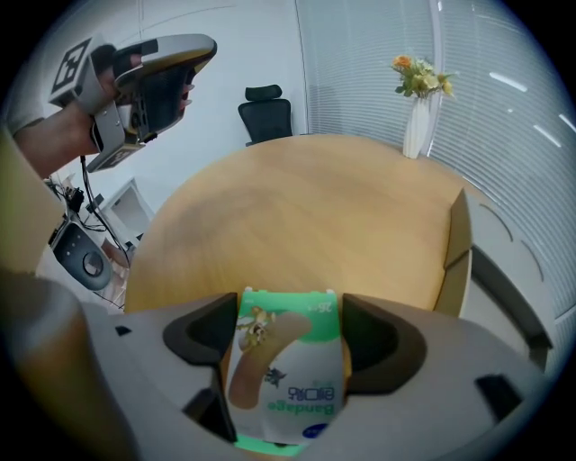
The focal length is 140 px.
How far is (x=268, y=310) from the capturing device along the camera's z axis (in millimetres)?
77

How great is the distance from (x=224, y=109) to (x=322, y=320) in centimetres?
156.1

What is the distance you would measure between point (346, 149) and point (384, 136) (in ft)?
1.62

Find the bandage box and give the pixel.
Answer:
[288, 378]

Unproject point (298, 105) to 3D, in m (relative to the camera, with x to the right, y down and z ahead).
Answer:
(0.089, -1.209, 1.052)

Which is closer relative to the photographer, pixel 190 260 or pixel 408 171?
pixel 190 260

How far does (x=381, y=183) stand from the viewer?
0.686ft

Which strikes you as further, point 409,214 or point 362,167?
point 362,167

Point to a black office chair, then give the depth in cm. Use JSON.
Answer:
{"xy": [266, 112], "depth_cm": 101.5}

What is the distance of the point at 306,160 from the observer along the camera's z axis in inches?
12.07

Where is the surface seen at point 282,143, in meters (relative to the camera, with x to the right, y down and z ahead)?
(-0.028, -0.343, 0.488)

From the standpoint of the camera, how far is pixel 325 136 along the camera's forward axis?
0.56 metres

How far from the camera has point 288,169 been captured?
27.6 cm

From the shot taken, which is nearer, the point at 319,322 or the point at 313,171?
the point at 319,322

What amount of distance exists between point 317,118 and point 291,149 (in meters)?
0.96

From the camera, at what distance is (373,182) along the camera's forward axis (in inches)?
8.35

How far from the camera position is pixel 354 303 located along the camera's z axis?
0.223ft

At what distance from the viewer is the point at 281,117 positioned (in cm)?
108.0
